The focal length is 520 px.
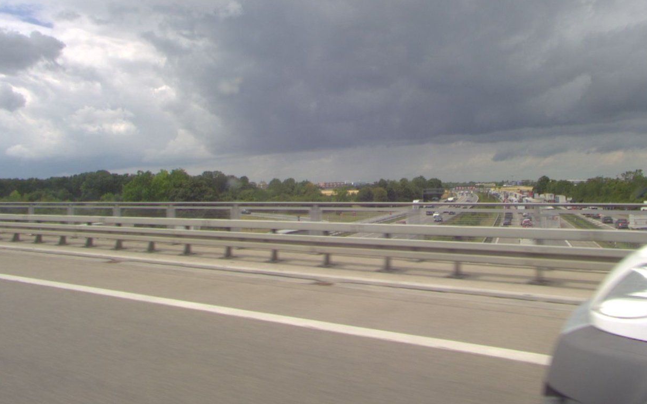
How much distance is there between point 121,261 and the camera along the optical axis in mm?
12091

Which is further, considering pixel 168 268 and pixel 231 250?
pixel 231 250

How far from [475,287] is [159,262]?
7.06 metres

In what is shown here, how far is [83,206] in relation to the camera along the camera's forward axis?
1672 cm

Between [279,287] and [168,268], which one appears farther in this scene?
[168,268]

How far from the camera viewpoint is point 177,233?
1228 centimetres

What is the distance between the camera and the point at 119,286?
8.76 meters

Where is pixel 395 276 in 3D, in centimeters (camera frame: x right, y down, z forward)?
(124, 122, 884)

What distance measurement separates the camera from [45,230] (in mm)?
15510

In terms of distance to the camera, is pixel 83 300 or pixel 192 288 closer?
pixel 83 300

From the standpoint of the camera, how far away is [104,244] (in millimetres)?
14580

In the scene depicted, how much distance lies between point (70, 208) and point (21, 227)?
4.70ft

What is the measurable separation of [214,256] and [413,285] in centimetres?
525

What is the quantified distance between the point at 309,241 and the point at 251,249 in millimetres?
3001

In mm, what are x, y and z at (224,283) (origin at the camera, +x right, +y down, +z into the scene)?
(-1664, 1328, 8950)

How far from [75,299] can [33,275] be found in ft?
9.42

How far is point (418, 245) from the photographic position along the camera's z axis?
8630mm

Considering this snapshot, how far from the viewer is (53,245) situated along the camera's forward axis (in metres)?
14.8

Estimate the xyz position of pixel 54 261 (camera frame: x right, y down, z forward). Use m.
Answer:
(-6.01, 1.29, 12.10)

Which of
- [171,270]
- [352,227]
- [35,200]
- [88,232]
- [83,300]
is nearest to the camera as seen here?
[83,300]

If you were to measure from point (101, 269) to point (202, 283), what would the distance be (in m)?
2.97

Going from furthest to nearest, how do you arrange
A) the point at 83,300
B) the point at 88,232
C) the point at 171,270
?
the point at 88,232 > the point at 171,270 > the point at 83,300

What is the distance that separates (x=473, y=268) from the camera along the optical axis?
923cm
